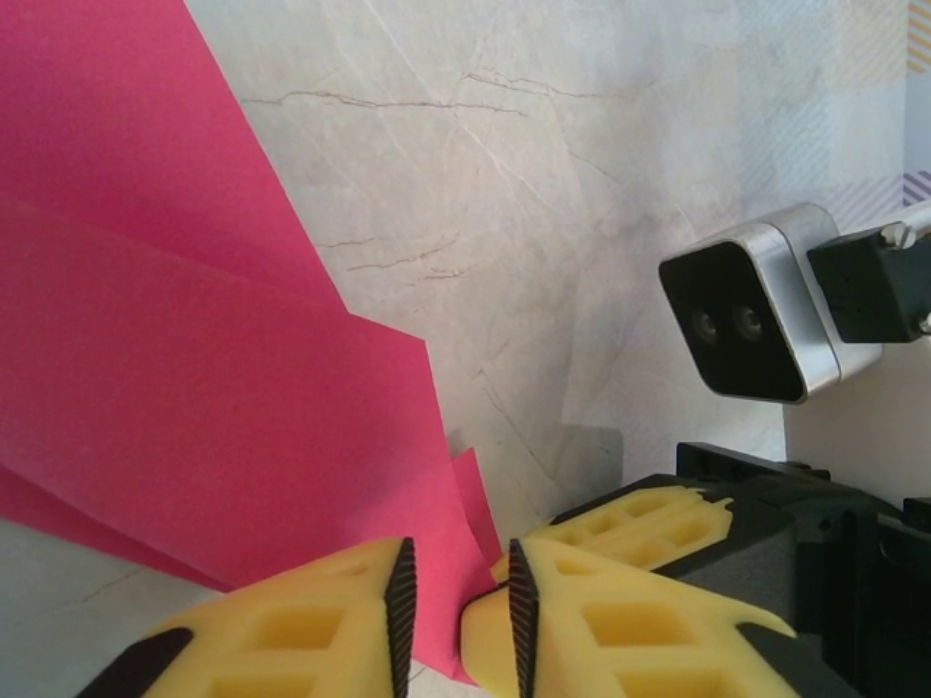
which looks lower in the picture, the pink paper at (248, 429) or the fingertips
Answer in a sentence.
The fingertips are lower in the picture.
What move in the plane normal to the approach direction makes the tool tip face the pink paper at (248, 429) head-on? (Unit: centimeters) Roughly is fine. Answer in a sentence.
Depth aside, aligning with the pink paper at (248, 429) needs a move of 4cm left and 2cm up.
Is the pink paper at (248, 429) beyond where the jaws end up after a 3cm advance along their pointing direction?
No
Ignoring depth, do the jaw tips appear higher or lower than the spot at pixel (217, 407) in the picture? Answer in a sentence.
The jaw tips are lower in the picture.
